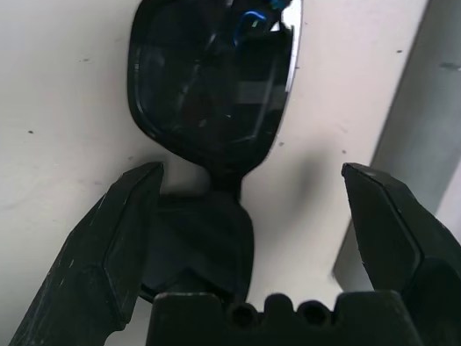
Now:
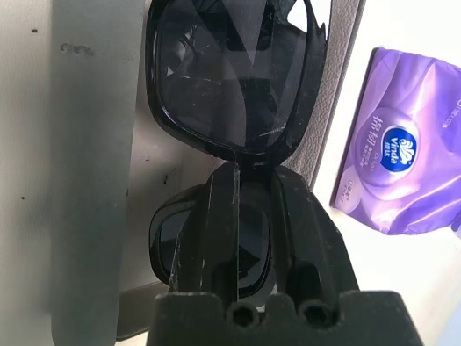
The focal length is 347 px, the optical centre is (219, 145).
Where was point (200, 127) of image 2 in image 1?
moved
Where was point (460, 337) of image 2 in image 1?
out of view
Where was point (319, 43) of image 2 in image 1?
moved
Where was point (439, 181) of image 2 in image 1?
out of view
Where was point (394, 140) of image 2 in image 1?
out of view
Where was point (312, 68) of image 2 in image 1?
moved
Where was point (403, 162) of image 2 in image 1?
out of view
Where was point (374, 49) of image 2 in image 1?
out of view
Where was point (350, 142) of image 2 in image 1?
out of view
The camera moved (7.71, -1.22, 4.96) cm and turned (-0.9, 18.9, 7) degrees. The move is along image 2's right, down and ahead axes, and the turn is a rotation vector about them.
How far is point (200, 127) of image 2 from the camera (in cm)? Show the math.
Same point in image 1: it moved, so can't triangulate
Estimated depth ≈ 11.2 cm
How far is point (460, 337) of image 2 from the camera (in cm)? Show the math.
Same point in image 1: out of view, so can't triangulate
Estimated depth ≈ 112.4 cm
